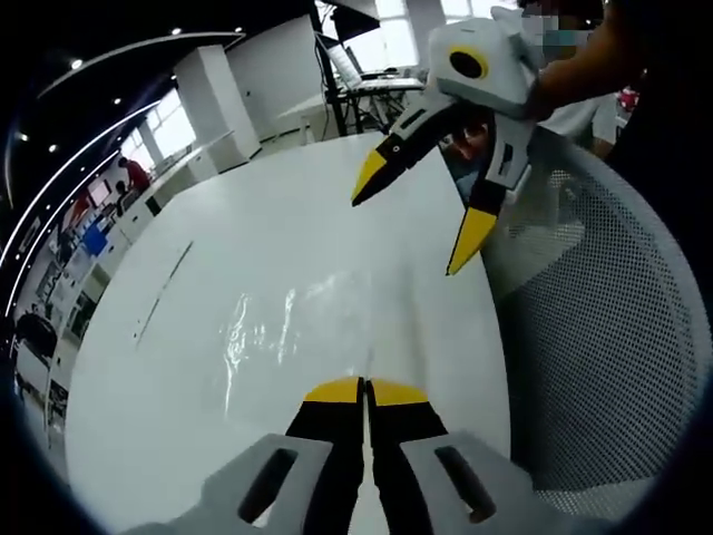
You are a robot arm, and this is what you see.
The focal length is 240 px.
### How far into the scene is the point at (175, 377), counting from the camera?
233 mm.

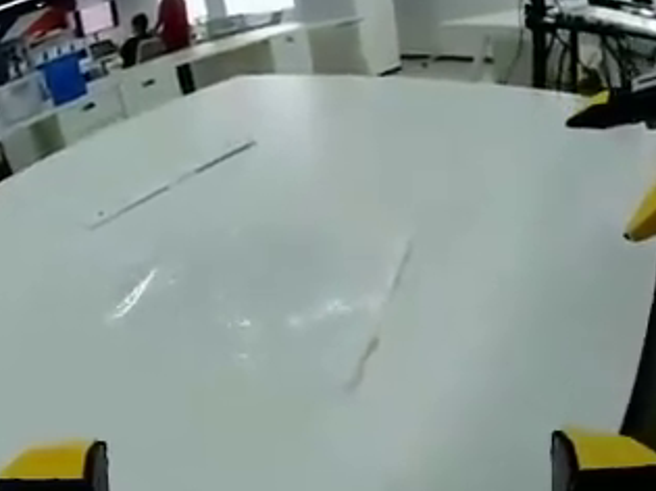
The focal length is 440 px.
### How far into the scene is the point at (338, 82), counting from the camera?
1034 mm.

